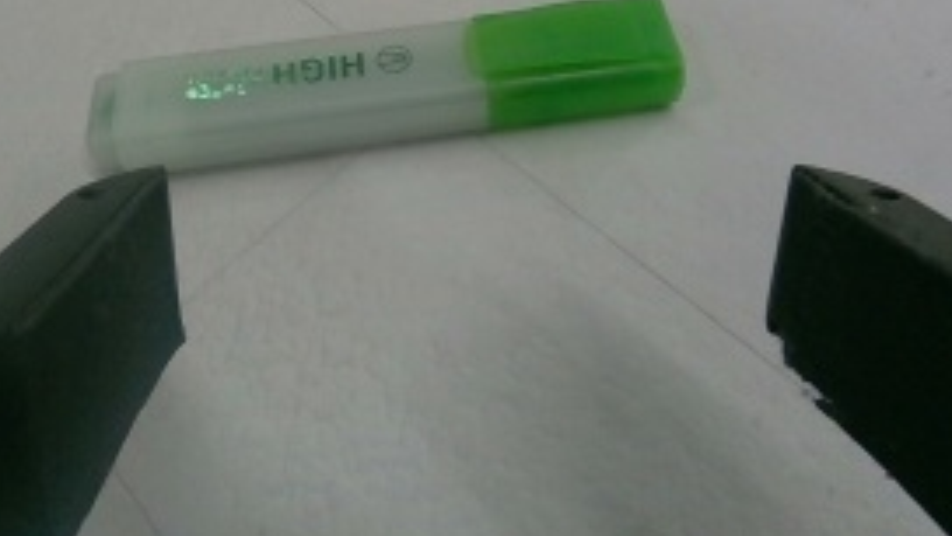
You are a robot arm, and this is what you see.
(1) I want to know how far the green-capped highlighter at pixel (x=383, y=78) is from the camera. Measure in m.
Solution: 0.153 metres.
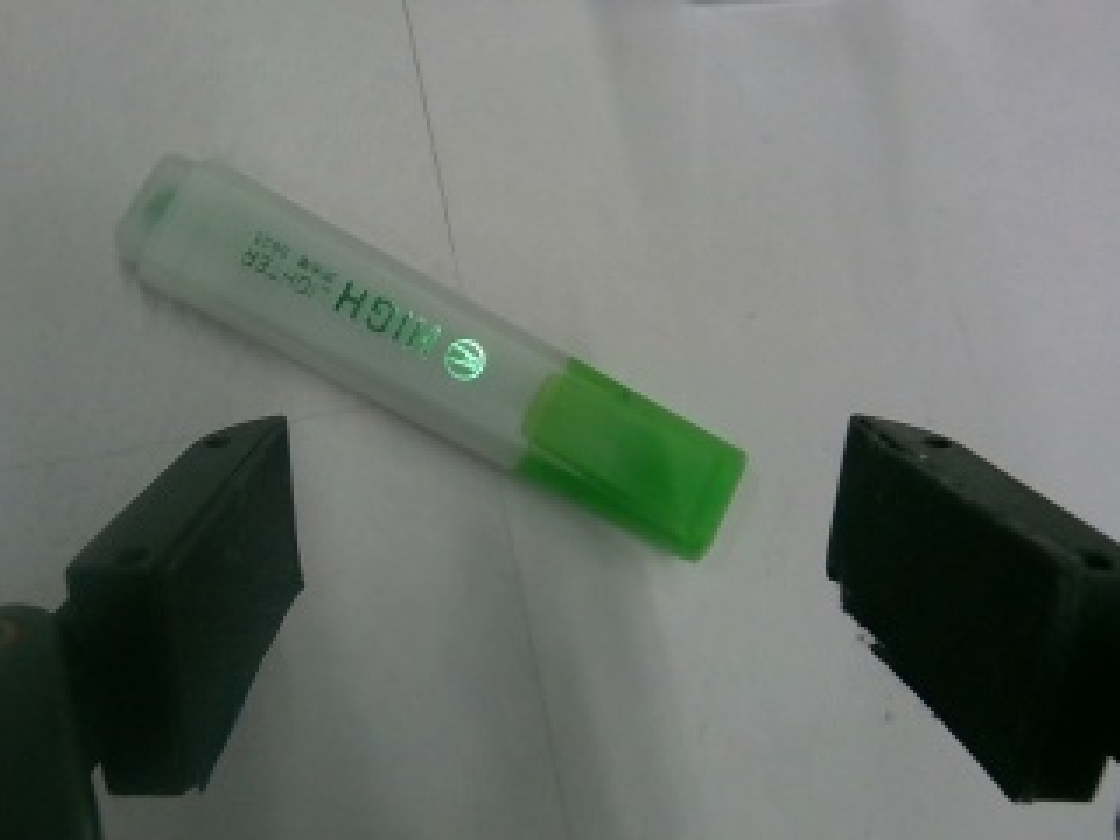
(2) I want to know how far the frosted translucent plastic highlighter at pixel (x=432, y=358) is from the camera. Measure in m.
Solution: 0.137 metres.
